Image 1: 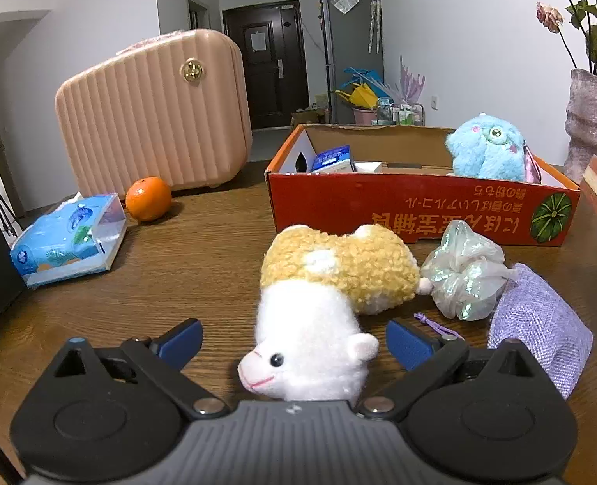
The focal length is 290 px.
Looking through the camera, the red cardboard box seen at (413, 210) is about 9.4 inches away.
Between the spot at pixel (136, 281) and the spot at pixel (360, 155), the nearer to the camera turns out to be the spot at pixel (136, 281).
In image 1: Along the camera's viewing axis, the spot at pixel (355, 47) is 92.0 inches out.
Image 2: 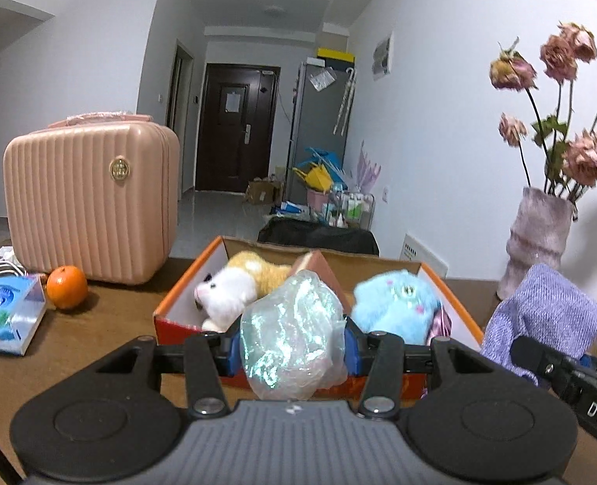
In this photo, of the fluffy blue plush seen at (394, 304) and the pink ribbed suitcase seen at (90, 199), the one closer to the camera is the fluffy blue plush.
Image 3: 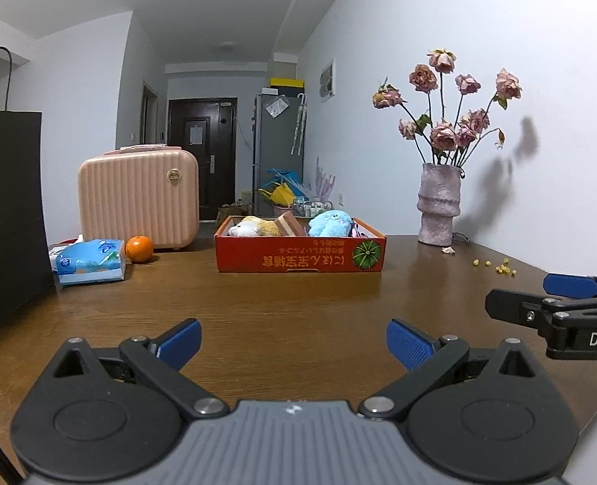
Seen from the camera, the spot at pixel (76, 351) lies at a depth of 2.8 inches.
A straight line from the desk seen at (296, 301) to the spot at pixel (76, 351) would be 14.8 inches long.
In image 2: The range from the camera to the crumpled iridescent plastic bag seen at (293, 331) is 4.9 inches.
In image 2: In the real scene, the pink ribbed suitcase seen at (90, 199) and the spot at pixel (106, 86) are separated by 101.3 inches, point to point.
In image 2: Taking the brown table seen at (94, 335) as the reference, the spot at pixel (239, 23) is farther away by 120.4 inches.
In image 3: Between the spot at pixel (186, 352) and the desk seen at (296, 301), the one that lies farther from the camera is the desk seen at (296, 301).
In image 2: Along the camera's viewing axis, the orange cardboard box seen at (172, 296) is 10.3 inches out.
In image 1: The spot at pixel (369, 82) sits 85.7 inches from the camera.
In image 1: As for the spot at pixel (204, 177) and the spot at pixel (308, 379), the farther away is the spot at pixel (204, 177).
